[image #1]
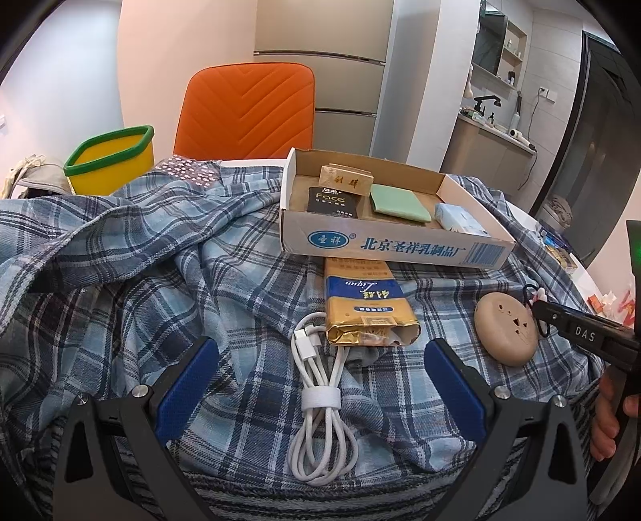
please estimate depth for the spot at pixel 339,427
approximately 4.5 inches
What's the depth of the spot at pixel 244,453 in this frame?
approximately 4.3 inches
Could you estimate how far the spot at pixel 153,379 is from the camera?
approximately 4.6 inches
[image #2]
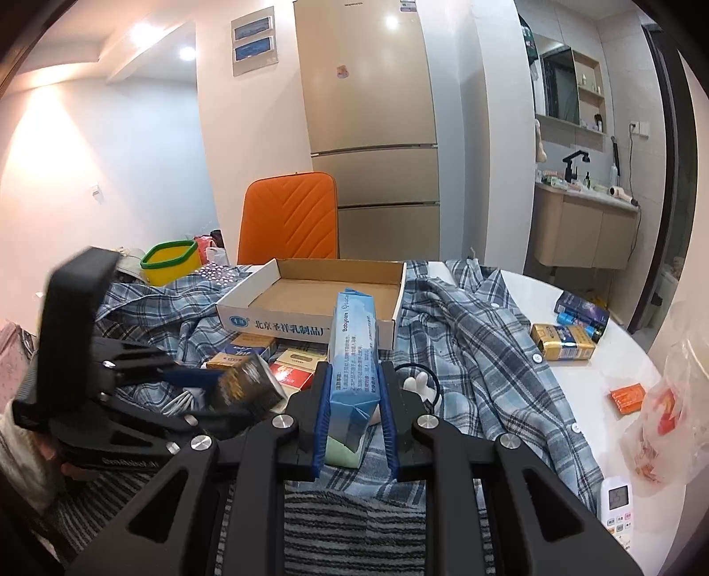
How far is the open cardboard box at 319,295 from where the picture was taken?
approximately 17.3 inches
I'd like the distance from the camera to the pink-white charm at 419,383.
approximately 8.8 inches
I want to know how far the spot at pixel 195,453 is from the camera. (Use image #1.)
approximately 3.8 inches
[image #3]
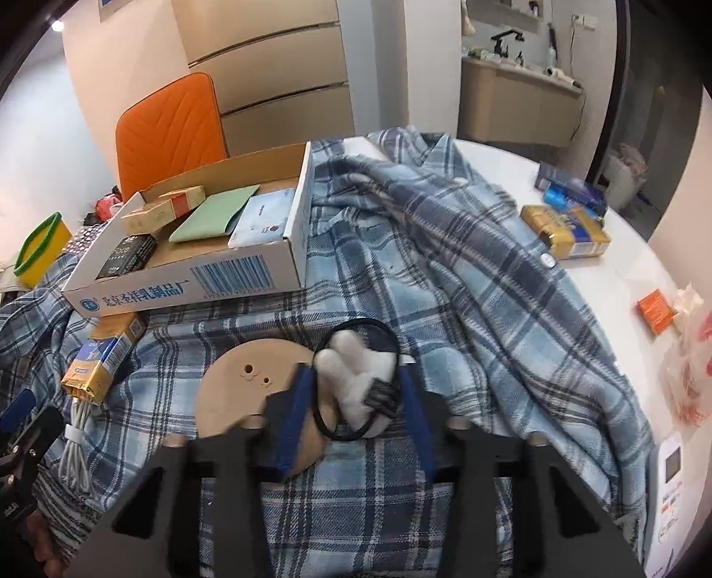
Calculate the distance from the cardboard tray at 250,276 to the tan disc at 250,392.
approximately 2.6 inches
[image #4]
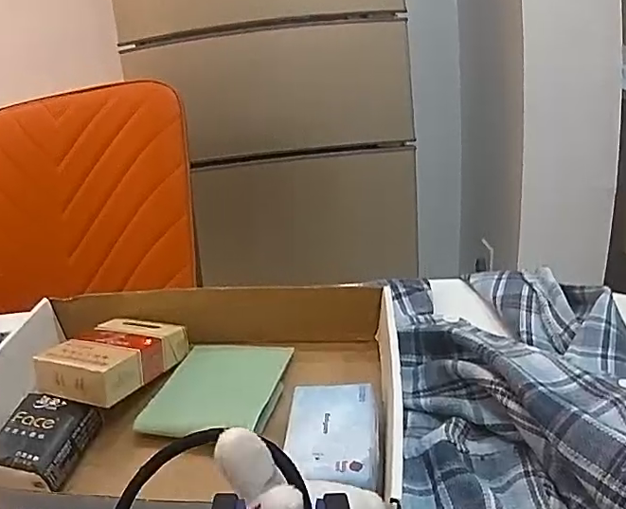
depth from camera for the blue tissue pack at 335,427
approximately 10.4 inches
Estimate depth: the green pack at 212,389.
approximately 12.7 inches
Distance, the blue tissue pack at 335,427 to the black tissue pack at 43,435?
approximately 6.2 inches
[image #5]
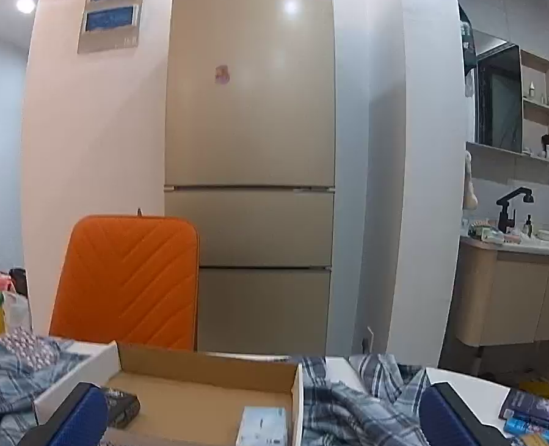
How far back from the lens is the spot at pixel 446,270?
approximately 49.1 inches
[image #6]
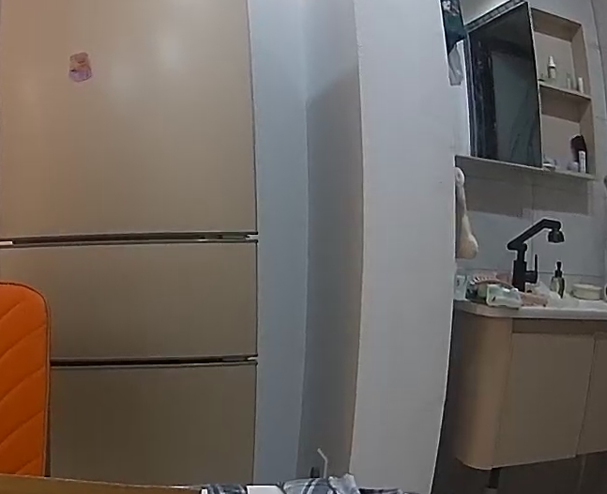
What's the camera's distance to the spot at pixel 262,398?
approximately 66.4 inches
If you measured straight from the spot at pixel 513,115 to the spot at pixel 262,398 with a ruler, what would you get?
approximately 48.7 inches
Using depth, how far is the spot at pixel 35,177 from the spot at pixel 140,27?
approximately 14.8 inches
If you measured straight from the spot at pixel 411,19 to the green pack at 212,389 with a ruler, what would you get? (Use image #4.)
approximately 55.9 inches
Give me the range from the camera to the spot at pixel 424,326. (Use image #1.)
approximately 7.4 inches
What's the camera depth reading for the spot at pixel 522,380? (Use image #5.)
approximately 65.3 inches
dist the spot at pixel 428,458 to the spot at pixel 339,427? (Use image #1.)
approximately 2.4 inches
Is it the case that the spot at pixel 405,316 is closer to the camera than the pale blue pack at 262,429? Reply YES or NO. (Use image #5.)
NO
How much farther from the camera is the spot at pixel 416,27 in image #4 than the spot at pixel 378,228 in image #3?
51.0 inches
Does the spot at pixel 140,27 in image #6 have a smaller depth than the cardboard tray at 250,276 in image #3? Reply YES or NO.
NO
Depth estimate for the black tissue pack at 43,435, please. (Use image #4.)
approximately 10.9 inches
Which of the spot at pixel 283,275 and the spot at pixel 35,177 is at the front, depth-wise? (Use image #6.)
the spot at pixel 35,177
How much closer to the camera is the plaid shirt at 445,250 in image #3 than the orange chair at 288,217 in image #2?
23.1 inches
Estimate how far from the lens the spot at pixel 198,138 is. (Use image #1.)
approximately 20.4 inches
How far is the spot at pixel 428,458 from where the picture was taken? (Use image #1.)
approximately 4.0 inches
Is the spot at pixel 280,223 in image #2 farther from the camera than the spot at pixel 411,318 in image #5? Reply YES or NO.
NO
